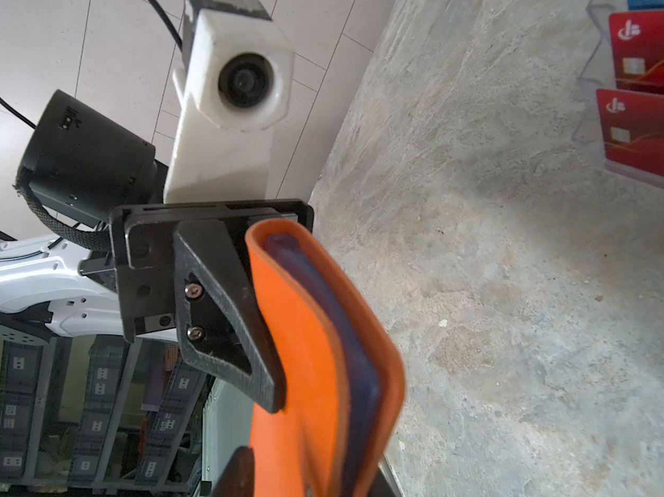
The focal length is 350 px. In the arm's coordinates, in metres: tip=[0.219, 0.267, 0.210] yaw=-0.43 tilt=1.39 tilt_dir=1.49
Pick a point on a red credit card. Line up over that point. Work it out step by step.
Red credit card: at (658, 133)
Spot straight below the gripper: (302, 468)
Gap right in the image ≈ 0.096 m
Gap up in the image ≈ 0.140 m
Image right, in the arm's axes = (cos(yaw), sin(yaw)) = (cos(-0.43), sin(-0.43)) = (0.909, -0.417)
Image up, in the arm's axes = (-sin(yaw), cos(yaw)) = (0.417, 0.909)
Move = gap right * image right + gap up * image up = 0.096 * (0.909, -0.417) + 0.140 * (0.417, 0.909) = (0.146, 0.087) m
Goal = tip + move = (0.219, 0.267) + (0.146, 0.087) = (0.365, 0.354) m
Length of the move = sqrt(0.146^2 + 0.087^2) = 0.170 m
Lined up to begin with (within 0.02 m)? 0.170 >= 0.02, so no
